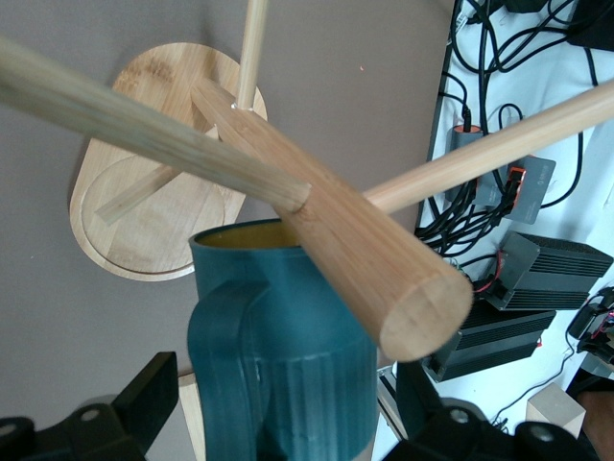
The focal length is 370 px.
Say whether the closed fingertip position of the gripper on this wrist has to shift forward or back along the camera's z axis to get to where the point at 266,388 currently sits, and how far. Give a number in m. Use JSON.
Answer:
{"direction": "back", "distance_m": 0.033}

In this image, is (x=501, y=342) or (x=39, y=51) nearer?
(x=39, y=51)

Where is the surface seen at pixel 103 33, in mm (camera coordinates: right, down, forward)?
(-149, -145, 265)

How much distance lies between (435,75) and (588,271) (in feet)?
1.558

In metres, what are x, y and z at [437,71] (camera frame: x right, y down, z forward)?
(0.135, -0.173, 0.391)

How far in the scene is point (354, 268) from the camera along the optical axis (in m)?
0.086

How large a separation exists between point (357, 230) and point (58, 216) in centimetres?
31.4

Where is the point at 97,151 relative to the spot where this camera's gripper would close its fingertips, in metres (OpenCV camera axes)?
(-0.158, -0.128, 0.128)

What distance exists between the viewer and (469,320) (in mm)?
594

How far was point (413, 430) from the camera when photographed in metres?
0.123

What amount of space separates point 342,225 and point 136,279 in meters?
0.316

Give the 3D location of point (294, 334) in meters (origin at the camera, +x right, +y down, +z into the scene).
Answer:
(-0.006, 0.035, 0.129)

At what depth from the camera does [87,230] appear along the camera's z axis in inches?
12.53

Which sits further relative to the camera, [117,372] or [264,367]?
[117,372]

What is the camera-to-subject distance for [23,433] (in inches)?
3.75

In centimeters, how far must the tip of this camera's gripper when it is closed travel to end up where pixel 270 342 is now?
4.4

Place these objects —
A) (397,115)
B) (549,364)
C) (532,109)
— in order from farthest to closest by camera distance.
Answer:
(549,364)
(532,109)
(397,115)

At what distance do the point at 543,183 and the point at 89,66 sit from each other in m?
0.505

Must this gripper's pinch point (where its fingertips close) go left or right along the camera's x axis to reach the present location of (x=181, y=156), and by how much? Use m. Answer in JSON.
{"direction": "left", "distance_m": 0.017}

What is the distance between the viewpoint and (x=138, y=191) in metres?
0.194

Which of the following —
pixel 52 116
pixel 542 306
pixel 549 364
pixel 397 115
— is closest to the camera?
pixel 52 116

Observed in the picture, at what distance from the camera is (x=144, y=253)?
1.140 ft

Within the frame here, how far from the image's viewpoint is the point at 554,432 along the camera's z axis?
95mm

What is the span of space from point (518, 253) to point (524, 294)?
0.070 m

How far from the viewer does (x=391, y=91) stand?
1.251 feet

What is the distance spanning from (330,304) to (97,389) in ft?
1.314

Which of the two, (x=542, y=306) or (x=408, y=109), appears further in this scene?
(x=542, y=306)
